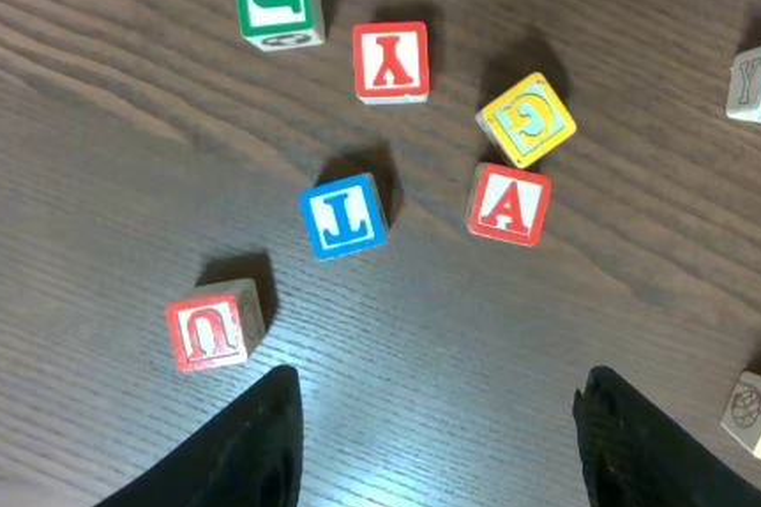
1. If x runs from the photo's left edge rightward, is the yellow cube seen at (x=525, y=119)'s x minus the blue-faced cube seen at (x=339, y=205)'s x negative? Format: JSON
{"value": "no"}
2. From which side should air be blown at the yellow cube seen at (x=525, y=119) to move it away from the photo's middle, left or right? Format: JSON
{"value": "left"}
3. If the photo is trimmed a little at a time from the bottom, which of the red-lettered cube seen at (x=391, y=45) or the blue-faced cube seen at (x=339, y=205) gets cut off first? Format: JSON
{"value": "the blue-faced cube"}
